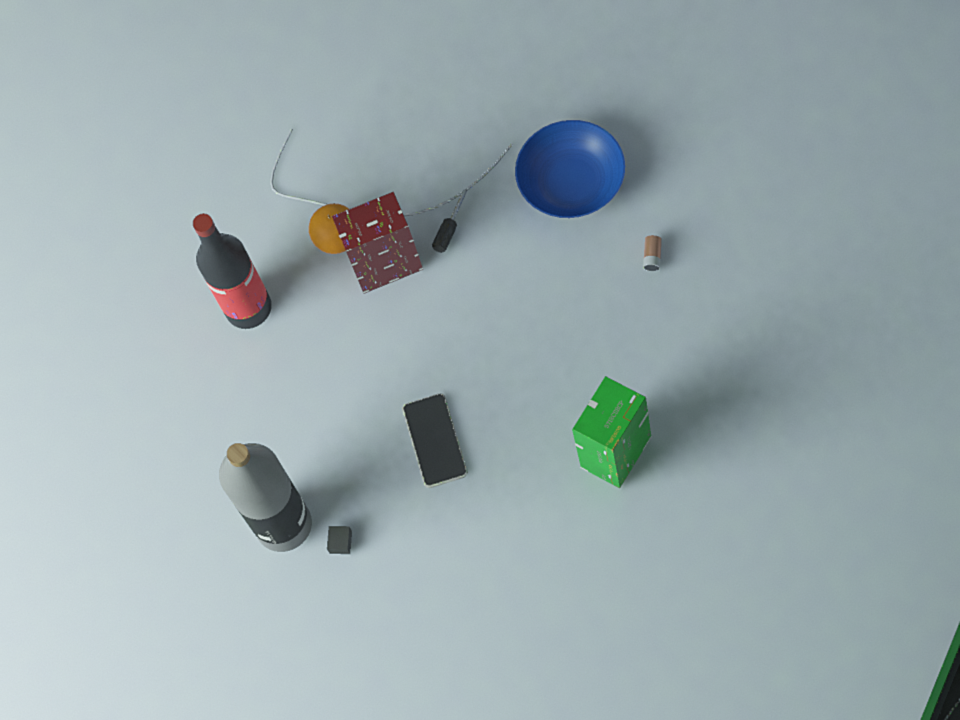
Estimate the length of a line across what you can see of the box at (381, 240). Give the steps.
True span ≈ 9.9 cm
Opposite edges: (348, 254), (409, 230)
Span in pixels = sqrt((409 - 348)^2 + (254 - 230)^2) = 66 px
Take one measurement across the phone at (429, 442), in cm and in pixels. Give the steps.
True span ≈ 6.8 cm
Opposite edges: (413, 447), (456, 434)
Span in pixels = sqrt((456 - 413)^2 + (447 - 434)^2) = 45 px
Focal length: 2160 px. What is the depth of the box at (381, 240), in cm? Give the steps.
Distance from the camera = focal length * true span / span in pixels = 2160 * 9.9 / 66 = 324.0 cm
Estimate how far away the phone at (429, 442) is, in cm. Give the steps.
Distance from the camera = focal length * true span / span in pixels = 2160 * 6.8 / 45 = 326.4 cm
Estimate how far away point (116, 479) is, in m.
3.305
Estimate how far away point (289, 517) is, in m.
3.127
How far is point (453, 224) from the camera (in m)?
3.381
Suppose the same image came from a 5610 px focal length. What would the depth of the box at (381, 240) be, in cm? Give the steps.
Distance from the camera = focal length * true span / span in pixels = 5610 * 9.9 / 66 = 841.5 cm
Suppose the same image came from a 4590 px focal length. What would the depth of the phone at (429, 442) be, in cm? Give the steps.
Distance from the camera = focal length * true span / span in pixels = 4590 * 6.8 / 45 = 693.6 cm
